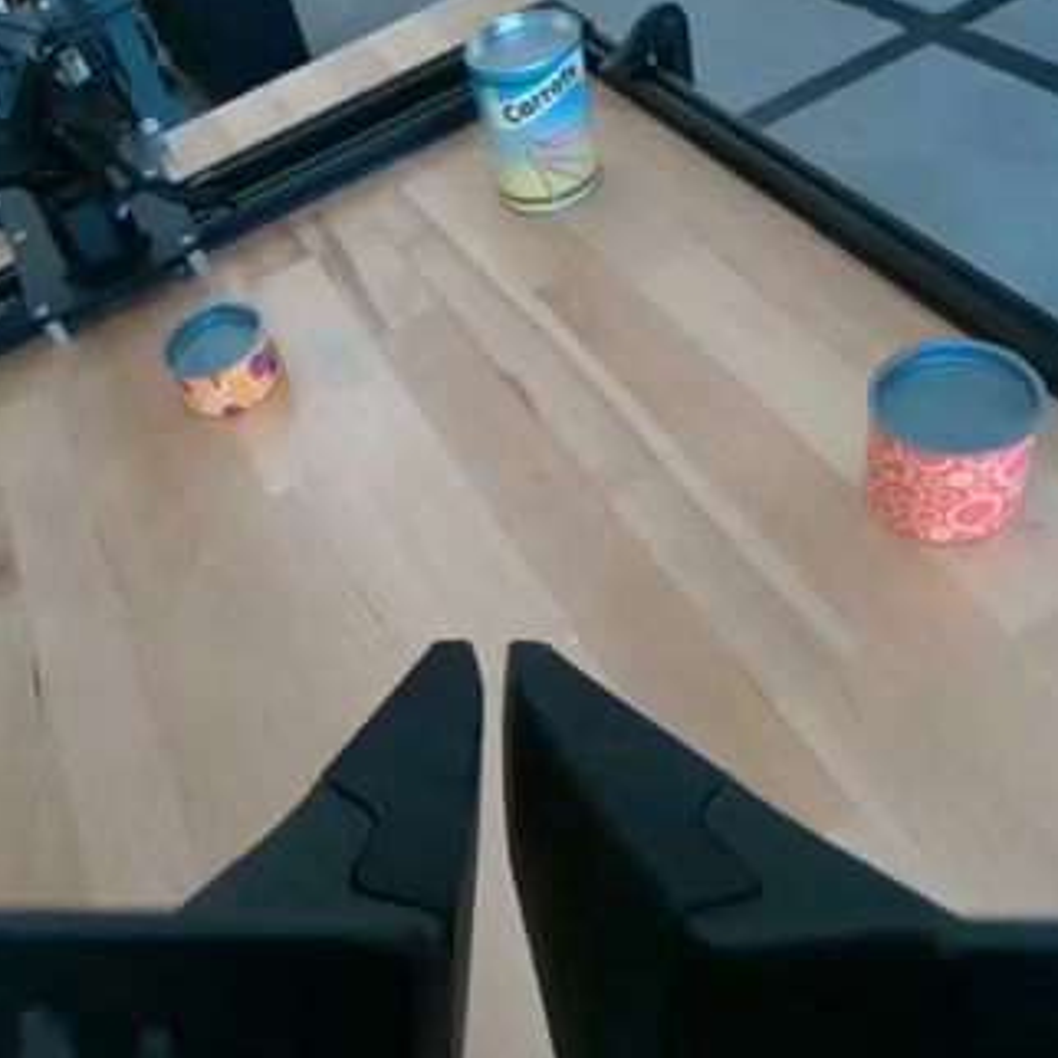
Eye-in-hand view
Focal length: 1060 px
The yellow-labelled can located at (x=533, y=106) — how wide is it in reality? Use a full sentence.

For the yellow-labelled can located at (x=533, y=106), the width is 64mm.

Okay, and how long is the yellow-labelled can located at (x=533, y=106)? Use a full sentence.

The estimated length of the yellow-labelled can located at (x=533, y=106) is 116mm.

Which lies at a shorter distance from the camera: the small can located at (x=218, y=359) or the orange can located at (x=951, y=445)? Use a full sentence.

For the small can located at (x=218, y=359) versus the orange can located at (x=951, y=445), closer to the camera is the orange can.

